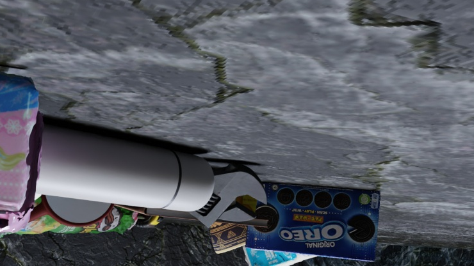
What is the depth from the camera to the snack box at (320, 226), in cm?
69.5
